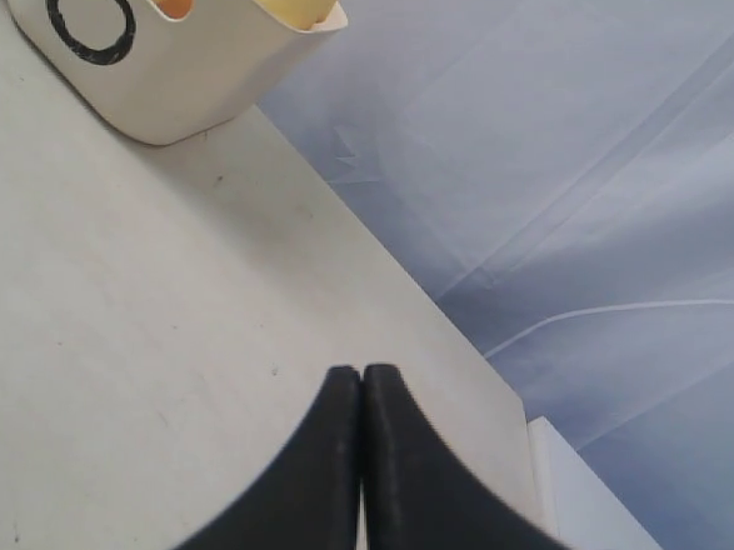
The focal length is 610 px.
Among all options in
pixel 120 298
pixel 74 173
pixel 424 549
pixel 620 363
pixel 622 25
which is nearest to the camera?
pixel 424 549

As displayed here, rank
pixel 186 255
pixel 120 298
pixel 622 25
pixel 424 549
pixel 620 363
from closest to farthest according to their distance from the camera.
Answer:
pixel 424 549 → pixel 120 298 → pixel 186 255 → pixel 622 25 → pixel 620 363

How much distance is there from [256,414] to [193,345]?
5.8 centimetres

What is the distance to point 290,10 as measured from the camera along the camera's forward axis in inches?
16.80

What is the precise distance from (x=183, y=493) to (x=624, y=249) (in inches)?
24.42

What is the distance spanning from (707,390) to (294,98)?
644mm

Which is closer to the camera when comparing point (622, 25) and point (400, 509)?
point (400, 509)

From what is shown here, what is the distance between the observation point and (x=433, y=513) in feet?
0.232

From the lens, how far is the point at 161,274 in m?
0.393

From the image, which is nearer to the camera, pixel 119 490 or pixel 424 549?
pixel 424 549

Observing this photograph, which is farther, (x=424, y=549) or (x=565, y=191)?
(x=565, y=191)

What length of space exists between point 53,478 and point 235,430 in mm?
113

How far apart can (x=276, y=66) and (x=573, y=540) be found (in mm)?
525

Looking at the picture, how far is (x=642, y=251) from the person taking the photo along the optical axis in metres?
0.757

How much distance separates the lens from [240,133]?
59.9 centimetres

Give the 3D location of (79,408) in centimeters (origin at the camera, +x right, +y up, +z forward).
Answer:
(-13.5, -6.2, 29.5)

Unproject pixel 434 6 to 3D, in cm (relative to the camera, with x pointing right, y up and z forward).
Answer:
(7.7, 30.8, 69.7)

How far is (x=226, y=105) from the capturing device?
49.8 centimetres

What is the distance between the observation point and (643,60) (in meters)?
0.674

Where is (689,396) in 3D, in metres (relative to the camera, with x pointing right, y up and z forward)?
(0.415, -0.156, 0.813)

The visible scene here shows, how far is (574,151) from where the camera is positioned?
728mm

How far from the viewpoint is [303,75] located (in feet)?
2.494

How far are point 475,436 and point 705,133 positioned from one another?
0.423m
